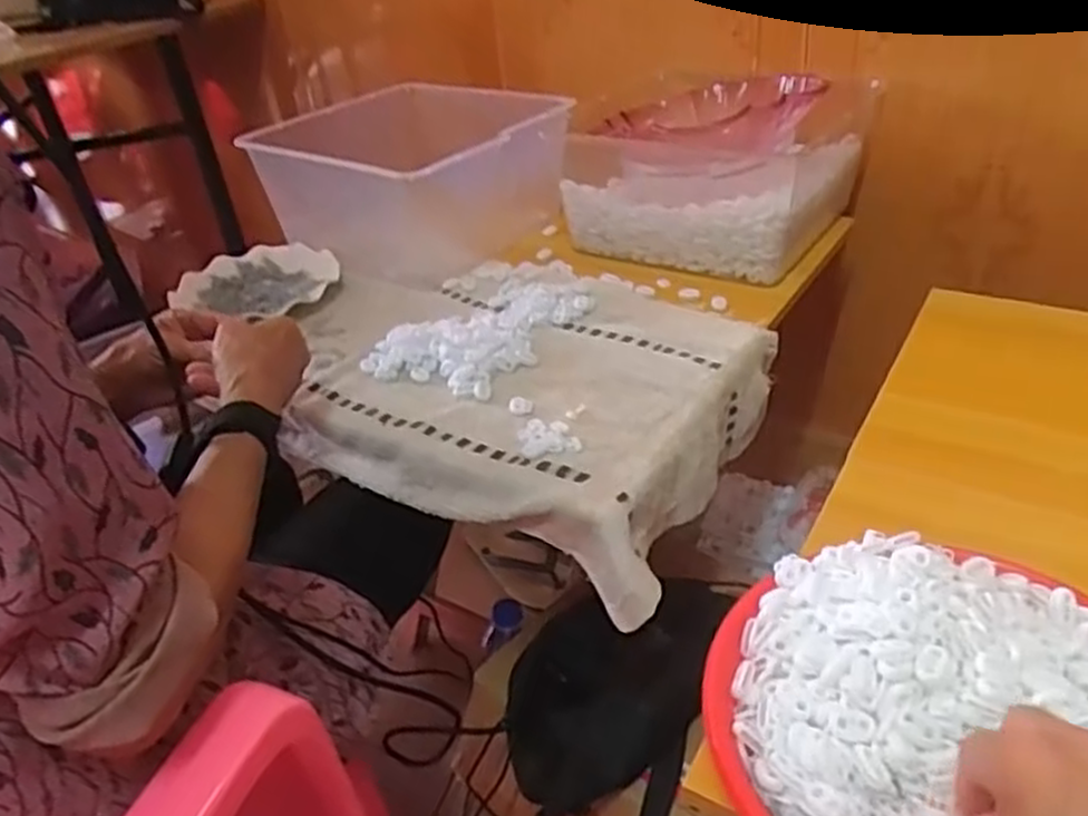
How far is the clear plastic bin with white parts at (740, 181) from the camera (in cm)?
94.8
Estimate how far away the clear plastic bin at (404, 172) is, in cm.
99.7
